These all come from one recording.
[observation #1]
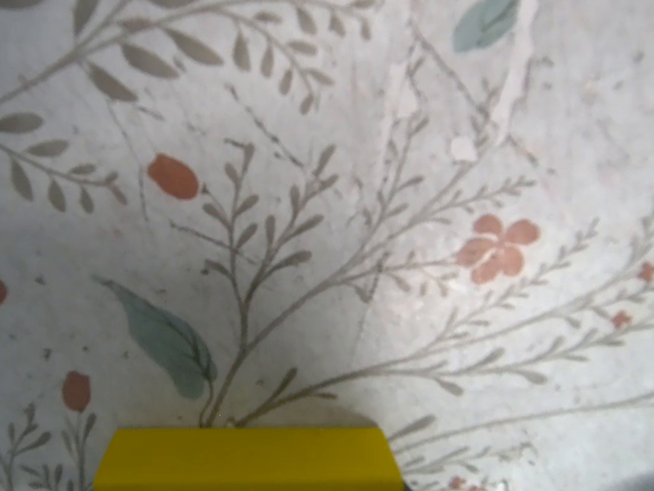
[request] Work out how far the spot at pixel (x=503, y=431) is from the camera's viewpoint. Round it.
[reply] around 10 centimeters
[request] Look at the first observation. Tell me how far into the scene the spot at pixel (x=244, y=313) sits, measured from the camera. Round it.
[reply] around 8 centimeters
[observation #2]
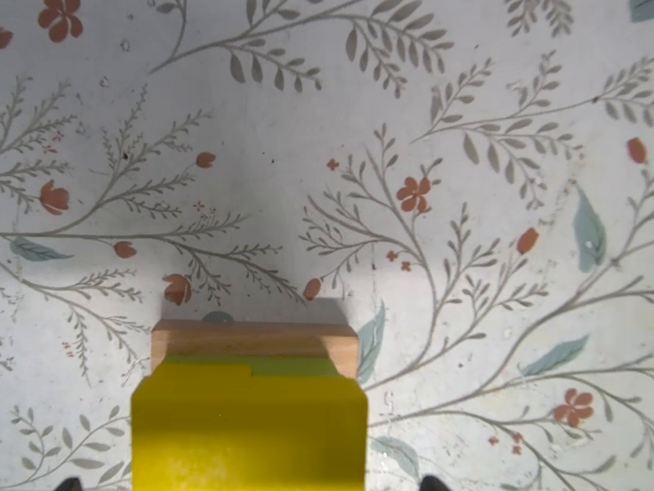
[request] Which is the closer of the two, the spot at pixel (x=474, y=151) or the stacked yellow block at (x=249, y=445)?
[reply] the stacked yellow block at (x=249, y=445)
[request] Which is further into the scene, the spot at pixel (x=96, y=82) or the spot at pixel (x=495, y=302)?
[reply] the spot at pixel (x=495, y=302)
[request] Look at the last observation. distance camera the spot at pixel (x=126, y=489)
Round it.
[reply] around 15 centimeters
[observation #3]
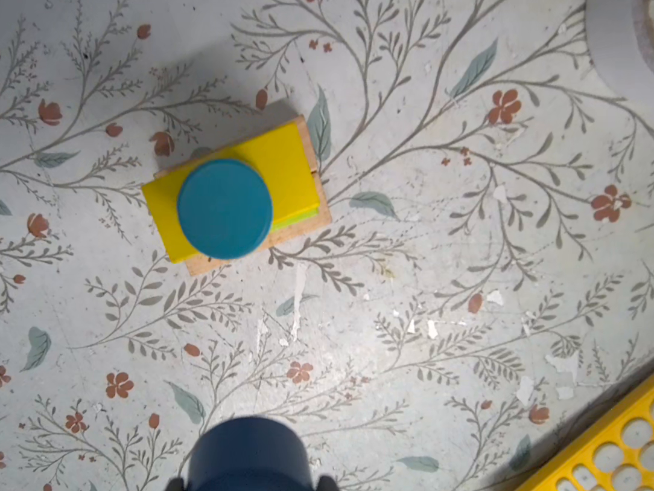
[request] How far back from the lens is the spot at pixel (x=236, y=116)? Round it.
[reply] around 20 centimeters
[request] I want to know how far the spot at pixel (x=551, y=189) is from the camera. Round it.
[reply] around 24 centimeters
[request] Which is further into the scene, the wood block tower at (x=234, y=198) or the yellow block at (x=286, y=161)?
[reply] the yellow block
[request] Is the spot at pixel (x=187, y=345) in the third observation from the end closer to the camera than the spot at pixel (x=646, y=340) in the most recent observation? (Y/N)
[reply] Y
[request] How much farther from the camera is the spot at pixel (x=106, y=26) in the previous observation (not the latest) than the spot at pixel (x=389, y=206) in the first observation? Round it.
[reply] 6 centimeters
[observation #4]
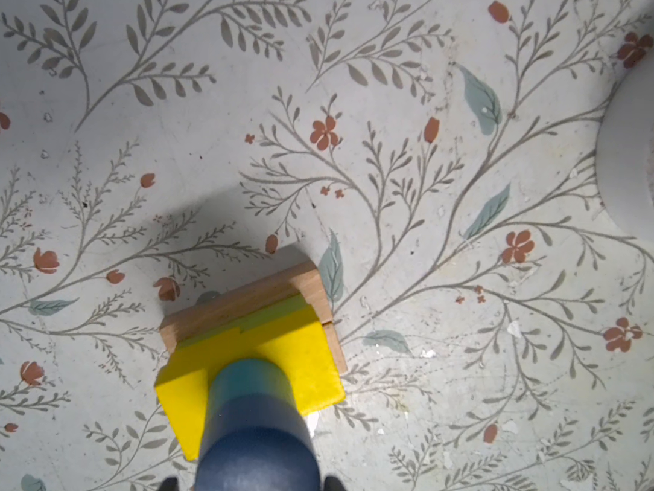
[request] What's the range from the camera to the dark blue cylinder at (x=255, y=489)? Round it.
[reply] around 9 centimeters
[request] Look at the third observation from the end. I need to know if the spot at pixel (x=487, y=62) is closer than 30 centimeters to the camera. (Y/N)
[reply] Y
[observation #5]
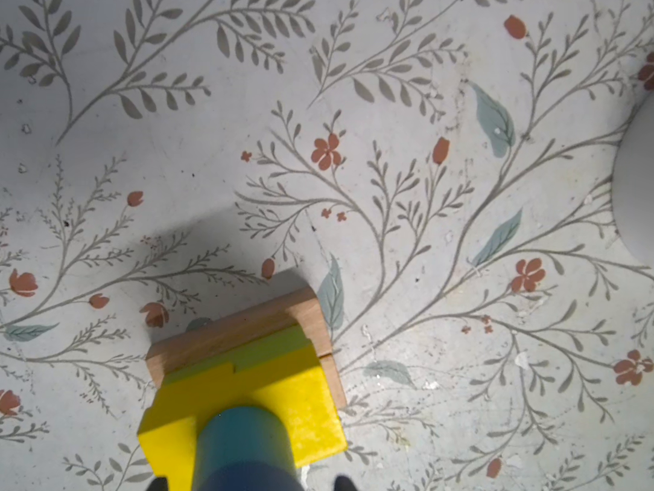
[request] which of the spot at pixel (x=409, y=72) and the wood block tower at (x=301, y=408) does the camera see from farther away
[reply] the spot at pixel (x=409, y=72)
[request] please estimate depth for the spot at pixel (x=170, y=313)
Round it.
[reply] around 17 centimeters
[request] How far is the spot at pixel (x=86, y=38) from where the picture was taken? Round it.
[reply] around 14 centimeters
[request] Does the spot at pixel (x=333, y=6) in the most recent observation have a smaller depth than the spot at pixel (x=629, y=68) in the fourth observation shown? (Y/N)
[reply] Y
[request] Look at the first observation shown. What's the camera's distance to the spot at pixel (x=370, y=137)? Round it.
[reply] around 8 centimeters
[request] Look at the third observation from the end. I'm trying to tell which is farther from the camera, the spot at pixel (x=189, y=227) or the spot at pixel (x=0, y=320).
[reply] the spot at pixel (x=0, y=320)
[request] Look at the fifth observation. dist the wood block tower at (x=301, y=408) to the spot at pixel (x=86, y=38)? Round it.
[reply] around 15 centimeters
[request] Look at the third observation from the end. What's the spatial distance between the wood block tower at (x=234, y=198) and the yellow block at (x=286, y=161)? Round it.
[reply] around 4 centimeters
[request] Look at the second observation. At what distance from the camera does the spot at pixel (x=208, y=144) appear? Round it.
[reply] around 15 centimeters
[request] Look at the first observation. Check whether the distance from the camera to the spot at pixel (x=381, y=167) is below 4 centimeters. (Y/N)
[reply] N
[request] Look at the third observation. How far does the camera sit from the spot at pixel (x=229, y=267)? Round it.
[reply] around 21 centimeters
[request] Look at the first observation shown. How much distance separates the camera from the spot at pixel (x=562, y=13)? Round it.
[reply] around 8 centimeters
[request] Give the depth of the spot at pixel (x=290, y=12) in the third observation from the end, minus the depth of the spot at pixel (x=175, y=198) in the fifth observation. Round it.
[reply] 3 centimeters
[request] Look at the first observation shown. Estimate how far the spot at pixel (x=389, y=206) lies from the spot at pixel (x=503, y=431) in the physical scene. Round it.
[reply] around 6 centimeters
